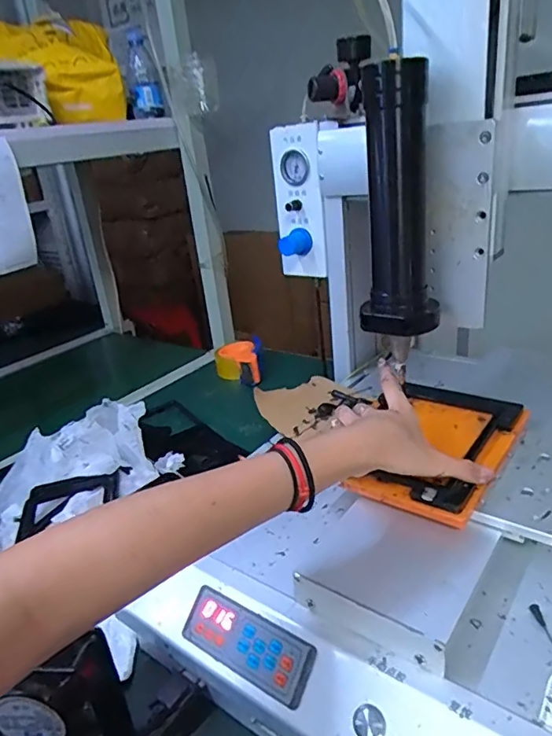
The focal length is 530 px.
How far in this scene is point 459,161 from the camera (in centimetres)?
49.2

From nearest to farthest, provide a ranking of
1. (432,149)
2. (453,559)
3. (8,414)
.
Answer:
1. (453,559)
2. (432,149)
3. (8,414)

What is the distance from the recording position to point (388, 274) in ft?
1.75

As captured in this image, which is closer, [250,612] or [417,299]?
[250,612]

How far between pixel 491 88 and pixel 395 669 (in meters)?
0.49

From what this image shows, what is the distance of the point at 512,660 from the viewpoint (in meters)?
0.36

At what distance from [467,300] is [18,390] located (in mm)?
1278

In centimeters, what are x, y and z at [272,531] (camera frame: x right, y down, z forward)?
(-0.3, 15.4, 49.5)

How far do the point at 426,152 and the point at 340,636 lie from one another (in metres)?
0.43

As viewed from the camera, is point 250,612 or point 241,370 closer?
point 250,612

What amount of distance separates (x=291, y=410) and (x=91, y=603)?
0.42 m

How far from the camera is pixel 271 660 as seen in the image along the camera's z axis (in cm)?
39.7

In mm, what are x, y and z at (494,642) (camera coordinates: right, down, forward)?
(153, 193, 370)

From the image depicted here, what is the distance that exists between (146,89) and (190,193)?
0.697 feet

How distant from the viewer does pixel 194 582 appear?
0.47 metres

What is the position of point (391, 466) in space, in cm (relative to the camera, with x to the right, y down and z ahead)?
(8.6, 7.4, 39.3)

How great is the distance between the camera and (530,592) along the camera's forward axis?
15.86 inches

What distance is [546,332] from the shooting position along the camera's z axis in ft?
6.06

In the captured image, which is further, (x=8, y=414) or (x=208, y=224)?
(x=8, y=414)

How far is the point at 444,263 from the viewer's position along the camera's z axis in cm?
54.3

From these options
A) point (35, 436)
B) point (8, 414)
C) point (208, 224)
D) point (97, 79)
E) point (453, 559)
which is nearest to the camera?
point (453, 559)

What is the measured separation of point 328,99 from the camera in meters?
0.65

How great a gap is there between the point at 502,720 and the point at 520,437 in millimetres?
268
